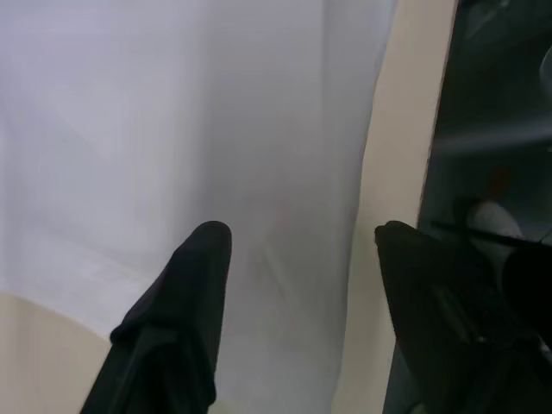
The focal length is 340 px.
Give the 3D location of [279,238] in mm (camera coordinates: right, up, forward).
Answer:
(1, -10, 113)

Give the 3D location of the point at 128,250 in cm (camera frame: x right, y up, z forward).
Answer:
(-5.0, -1.5, 11.7)

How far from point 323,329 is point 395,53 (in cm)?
9.7

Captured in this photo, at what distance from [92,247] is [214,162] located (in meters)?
0.052

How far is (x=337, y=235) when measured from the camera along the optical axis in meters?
0.115

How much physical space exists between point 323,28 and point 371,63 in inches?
0.80

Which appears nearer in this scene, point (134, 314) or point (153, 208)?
point (134, 314)

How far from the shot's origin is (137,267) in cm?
11.7

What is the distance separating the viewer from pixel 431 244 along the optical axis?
8.5 centimetres

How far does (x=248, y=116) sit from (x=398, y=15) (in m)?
0.063

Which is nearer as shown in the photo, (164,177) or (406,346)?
(406,346)

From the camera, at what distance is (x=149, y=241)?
11.6cm

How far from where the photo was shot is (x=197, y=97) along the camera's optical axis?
0.368 ft

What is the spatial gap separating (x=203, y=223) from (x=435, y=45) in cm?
10.1

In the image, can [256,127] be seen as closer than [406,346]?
No

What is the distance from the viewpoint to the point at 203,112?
0.112 meters

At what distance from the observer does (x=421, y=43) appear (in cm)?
11.9

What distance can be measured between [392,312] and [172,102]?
9.3cm

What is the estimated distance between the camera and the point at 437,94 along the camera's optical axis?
120 mm

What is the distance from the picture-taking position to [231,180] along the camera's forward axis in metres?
0.114

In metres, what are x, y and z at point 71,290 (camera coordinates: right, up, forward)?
(-0.072, -0.029, 0.119)
